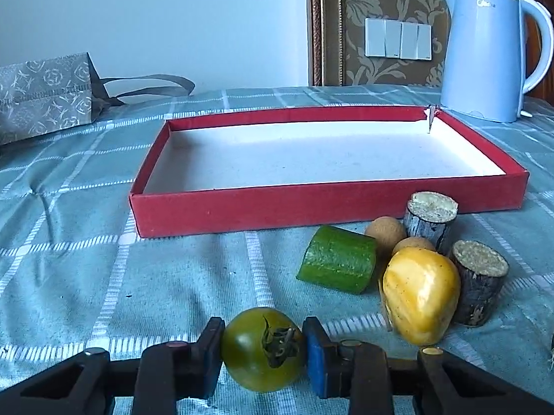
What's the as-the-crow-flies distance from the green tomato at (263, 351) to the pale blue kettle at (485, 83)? 59 centimeters
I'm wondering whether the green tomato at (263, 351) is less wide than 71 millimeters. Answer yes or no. yes
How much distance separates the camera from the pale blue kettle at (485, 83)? 49 centimeters
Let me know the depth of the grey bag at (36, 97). 48 centimeters
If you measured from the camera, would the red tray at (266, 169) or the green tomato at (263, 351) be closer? the green tomato
